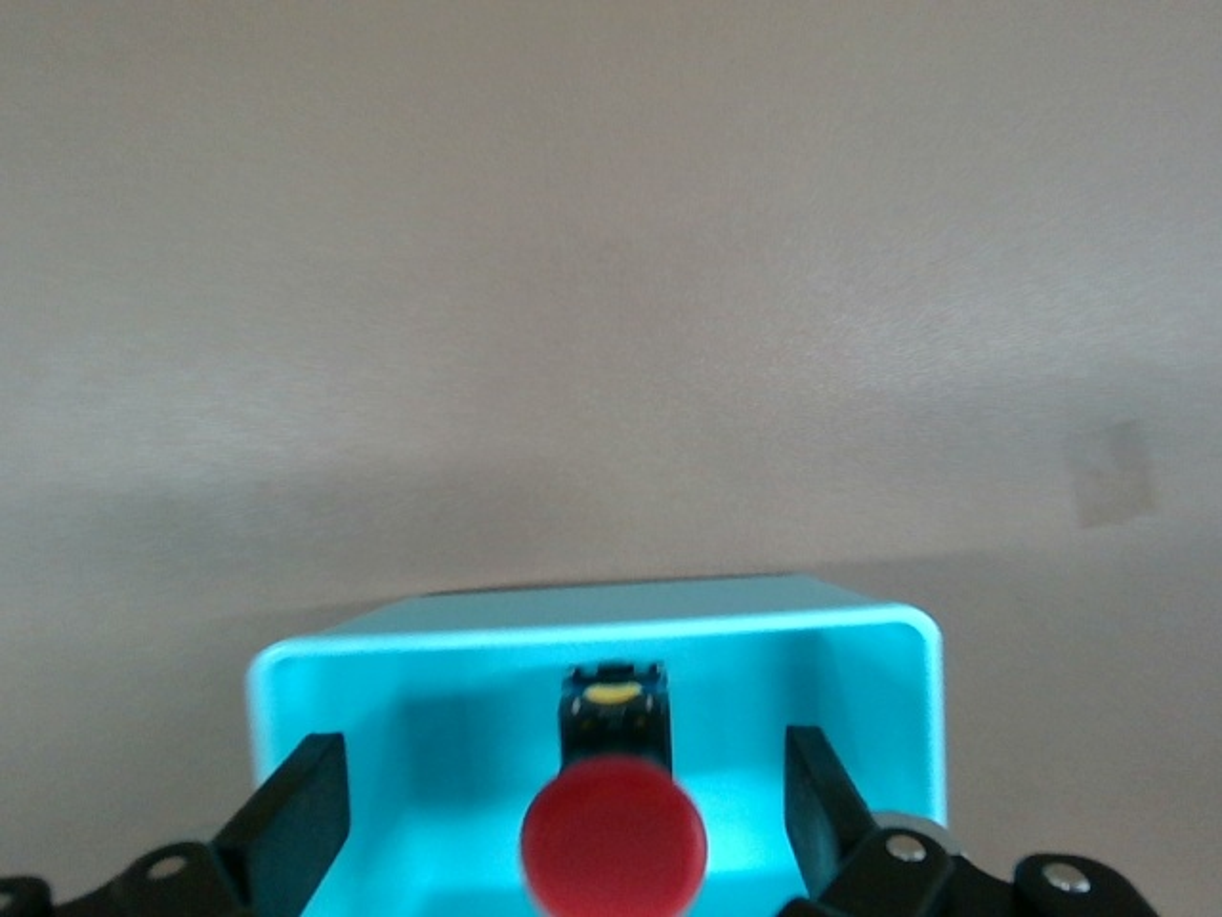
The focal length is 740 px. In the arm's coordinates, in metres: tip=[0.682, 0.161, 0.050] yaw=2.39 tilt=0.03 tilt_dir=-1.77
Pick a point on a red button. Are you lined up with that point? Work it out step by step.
Red button: at (615, 845)
Spot straight below the gripper: (570, 746)
Error right in the picture ~ 0.010 m
Error up in the picture ~ -0.010 m
Picture right, in the arm's axes = (cos(yaw), sin(yaw)) = (cos(2.39), sin(2.39)) = (-0.731, 0.683)
Picture up, in the arm's axes = (-sin(yaw), cos(yaw)) = (-0.683, -0.731)
Move = error right * picture right + error up * picture up = 0.010 * (-0.731, 0.683) + (-0.010) * (-0.683, -0.731) = (0.000, 0.014) m
New position = tip + move = (0.682, 0.161) + (0.000, 0.014) = (0.682, 0.175) m
Distance to move = sqrt(0.000**2 + 0.014**2) = 0.014 m
Lined up (within 0.02 m)? 0.014 < 0.02, so yes
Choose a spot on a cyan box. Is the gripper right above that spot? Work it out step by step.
Cyan box: at (879, 669)
Spot straight below the gripper: (570, 746)
Error right in the picture ~ 0.073 m
Error up in the picture ~ 0.012 m
Picture right, in the arm's axes = (cos(yaw), sin(yaw)) = (cos(2.39), sin(2.39)) = (-0.731, 0.683)
Picture up, in the arm's axes = (-sin(yaw), cos(yaw)) = (-0.683, -0.731)
Move = error right * picture right + error up * picture up = 0.073 * (-0.731, 0.683) + 0.012 * (-0.683, -0.731) = (-0.062, 0.041) m
New position = tip + move = (0.682, 0.161) + (-0.062, 0.041) = (0.620, 0.202) m
Distance to move = sqrt((-0.062)**2 + 0.041**2) = 0.074 m
Lined up (within 0.02 m)? 0.074 >= 0.02, so no
